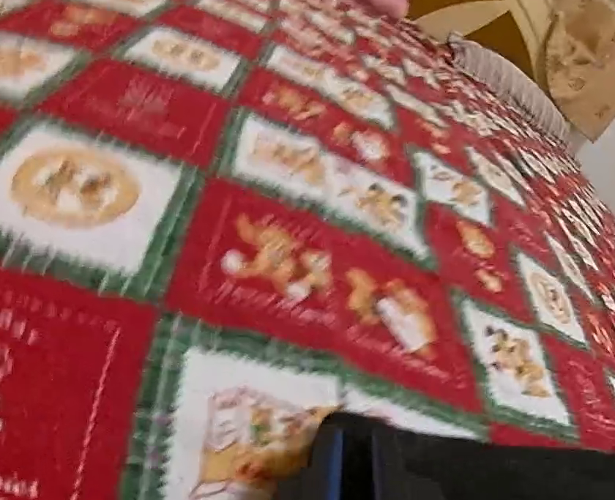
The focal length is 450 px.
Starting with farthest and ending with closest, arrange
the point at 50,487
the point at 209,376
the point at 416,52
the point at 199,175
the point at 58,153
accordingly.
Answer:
1. the point at 416,52
2. the point at 199,175
3. the point at 58,153
4. the point at 209,376
5. the point at 50,487

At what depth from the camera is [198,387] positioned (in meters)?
0.13

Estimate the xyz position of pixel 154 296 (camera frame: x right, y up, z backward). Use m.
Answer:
(-0.053, -0.014, -0.148)

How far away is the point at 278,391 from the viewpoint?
0.15 m

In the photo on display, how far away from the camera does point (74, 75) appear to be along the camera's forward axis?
0.729 feet

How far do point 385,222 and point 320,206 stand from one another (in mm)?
48

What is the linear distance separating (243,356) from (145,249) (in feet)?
0.18

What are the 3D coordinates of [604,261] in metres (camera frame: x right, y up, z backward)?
(0.444, -0.002, -0.572)

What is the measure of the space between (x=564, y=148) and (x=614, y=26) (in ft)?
2.37

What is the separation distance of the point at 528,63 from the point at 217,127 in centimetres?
180.7

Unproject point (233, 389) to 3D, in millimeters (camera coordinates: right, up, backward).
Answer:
(-24, -44, -138)

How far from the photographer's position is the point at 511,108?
50.83 inches

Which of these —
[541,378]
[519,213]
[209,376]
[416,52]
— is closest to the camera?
[209,376]

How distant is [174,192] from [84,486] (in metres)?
0.13

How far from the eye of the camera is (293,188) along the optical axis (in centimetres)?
24.7

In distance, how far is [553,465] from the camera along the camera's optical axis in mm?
163

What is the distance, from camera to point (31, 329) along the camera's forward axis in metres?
0.12

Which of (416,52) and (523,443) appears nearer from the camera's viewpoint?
(523,443)

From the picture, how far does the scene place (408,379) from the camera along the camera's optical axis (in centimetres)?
18.4

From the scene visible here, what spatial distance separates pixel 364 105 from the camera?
420 millimetres

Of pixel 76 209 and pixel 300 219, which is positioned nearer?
pixel 76 209

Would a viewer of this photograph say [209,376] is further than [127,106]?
No

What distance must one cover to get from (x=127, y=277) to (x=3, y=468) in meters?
0.08
